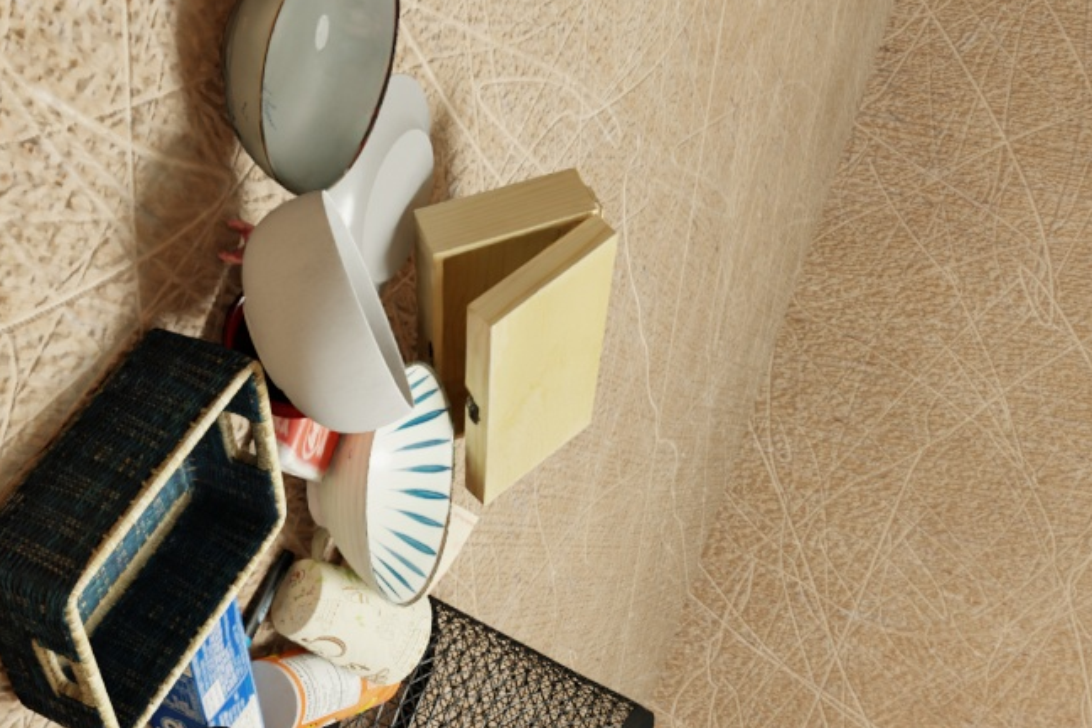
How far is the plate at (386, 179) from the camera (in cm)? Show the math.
Edges: (402, 74), (374, 284)
True span ≈ 14.7 cm
Apparent span = √((402 - 374)² + (284 - 74)²) = 212 px
Focal length ≈ 1550 px
Distance from the camera = focal length × true span / apparent span = 1550 × 14.7 / 212 = 107.5 cm
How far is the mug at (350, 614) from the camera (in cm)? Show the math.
Edges: (276, 594), (426, 649)
True span ≈ 11.9 cm
Apparent span = √((426 - 276)² + (649 - 594)²) = 160 px
Distance from the camera = focal length × true span / apparent span = 1550 × 11.9 / 160 = 115.3 cm
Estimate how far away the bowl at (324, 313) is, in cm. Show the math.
Edges: (277, 206), (359, 434)
True span ≈ 13.2 cm
Apparent span = √((359 - 277)² + (434 - 206)²) = 242 px
Distance from the camera = focal length × true span / apparent span = 1550 × 13.2 / 242 = 84.5 cm
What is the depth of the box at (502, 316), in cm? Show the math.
Edges: (488, 190), (488, 503)
True span ≈ 23.5 cm
Apparent span = 503 - 190 = 313 px
Distance from the camera = focal length × true span / apparent span = 1550 × 23.5 / 313 = 116.4 cm
